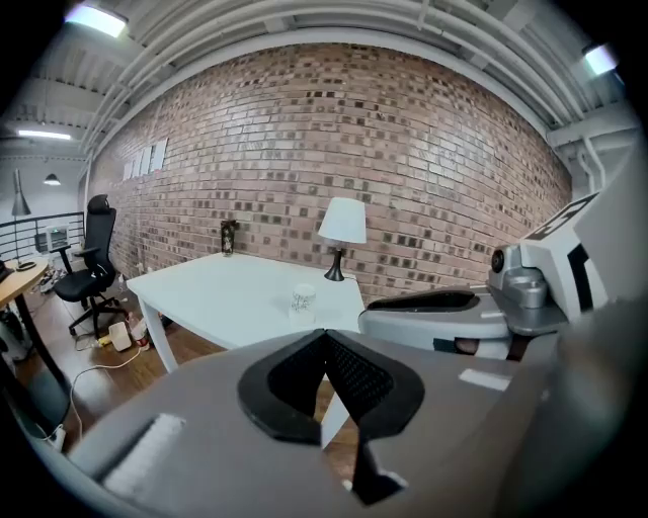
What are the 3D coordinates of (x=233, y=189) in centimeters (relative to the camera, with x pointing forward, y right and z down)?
(82.1, -55.6, -41.6)

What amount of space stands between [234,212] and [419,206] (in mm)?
1083

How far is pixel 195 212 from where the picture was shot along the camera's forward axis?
0.881 metres

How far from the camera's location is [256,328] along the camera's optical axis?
0.324m

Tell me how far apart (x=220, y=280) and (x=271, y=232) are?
0.420 meters

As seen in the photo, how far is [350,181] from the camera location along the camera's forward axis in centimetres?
74.8

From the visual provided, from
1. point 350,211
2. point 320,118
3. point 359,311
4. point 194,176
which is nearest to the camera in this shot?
point 359,311

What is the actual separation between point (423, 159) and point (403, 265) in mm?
621

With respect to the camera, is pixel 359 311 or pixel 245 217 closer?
pixel 359 311

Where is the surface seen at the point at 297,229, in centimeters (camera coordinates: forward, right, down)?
(82.7, -14.5, -15.2)

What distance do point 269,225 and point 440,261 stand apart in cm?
102.8

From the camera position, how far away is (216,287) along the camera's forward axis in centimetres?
45.3

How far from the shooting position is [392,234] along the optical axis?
2.551 feet

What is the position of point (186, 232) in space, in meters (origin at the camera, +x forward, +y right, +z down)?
(0.920, -1.031, -0.186)

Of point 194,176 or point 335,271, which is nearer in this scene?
point 335,271

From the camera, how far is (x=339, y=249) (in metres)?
0.712

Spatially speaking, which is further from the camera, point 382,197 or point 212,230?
point 212,230

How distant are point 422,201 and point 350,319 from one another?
73.8 centimetres

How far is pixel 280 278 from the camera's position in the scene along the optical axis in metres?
0.642

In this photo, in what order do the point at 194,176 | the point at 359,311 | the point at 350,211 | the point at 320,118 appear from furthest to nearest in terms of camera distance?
the point at 194,176 → the point at 320,118 → the point at 350,211 → the point at 359,311

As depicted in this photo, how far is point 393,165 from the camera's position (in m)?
0.708

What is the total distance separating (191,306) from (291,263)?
0.573 metres

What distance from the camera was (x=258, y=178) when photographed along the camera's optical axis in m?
0.794
